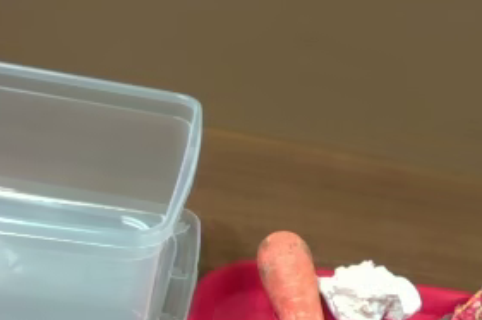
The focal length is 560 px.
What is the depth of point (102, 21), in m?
0.555
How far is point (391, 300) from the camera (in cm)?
34.6
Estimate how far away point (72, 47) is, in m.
0.567
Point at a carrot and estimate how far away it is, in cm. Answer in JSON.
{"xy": [287, 271], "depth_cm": 35.1}
